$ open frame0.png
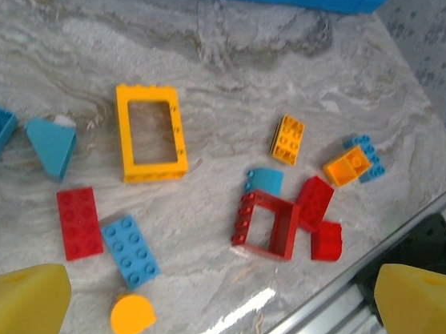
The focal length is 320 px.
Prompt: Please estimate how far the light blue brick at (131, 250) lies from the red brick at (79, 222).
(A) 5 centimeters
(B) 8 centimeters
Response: (A)

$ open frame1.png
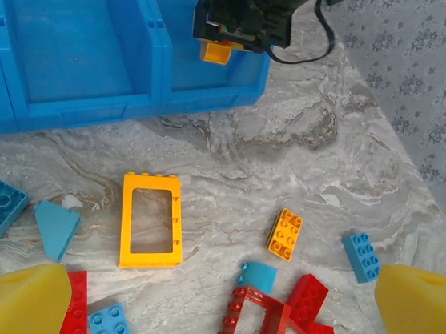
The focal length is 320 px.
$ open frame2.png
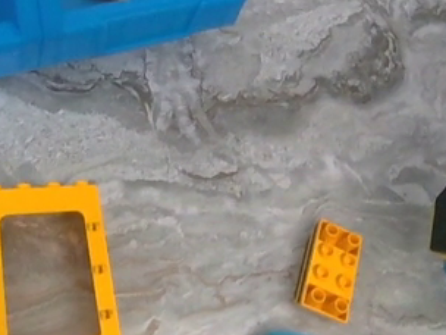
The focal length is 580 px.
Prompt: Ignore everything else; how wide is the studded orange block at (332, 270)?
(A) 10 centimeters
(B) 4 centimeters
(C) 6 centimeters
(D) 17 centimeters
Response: (B)

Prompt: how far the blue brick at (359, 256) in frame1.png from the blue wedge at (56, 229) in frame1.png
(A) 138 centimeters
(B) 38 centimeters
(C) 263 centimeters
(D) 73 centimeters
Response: (B)

